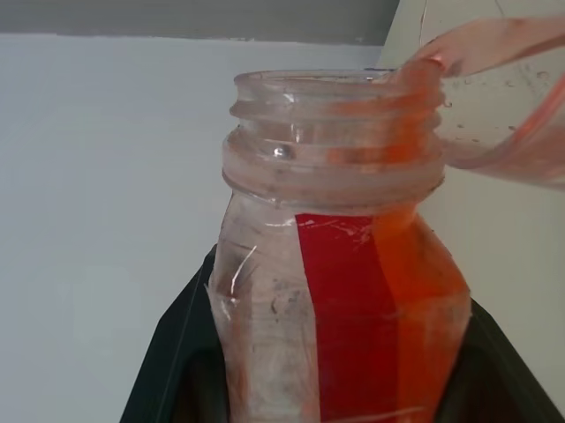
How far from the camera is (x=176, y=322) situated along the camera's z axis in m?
0.066

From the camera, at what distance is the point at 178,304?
0.231 feet

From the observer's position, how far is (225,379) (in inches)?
2.51

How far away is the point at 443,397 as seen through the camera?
0.066 metres
